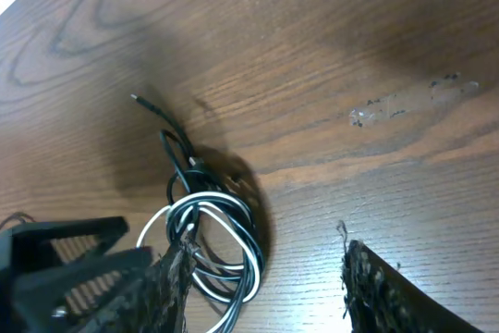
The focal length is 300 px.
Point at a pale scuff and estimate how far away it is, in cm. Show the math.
Position in the image: (411, 97)
Edges: (409, 87), (417, 111)
Size in pixels = √((417 - 409)² + (111 - 87)²) = 25 px
Actual size ≈ 1.8 cm
Distance from the camera = focal length · actual size / size in pixels = 300 · 1.8 / 25 = 21.6 cm
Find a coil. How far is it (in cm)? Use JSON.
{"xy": [214, 242], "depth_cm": 28.6}
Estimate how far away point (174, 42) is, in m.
0.301
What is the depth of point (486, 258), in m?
0.191
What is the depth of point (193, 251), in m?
0.288
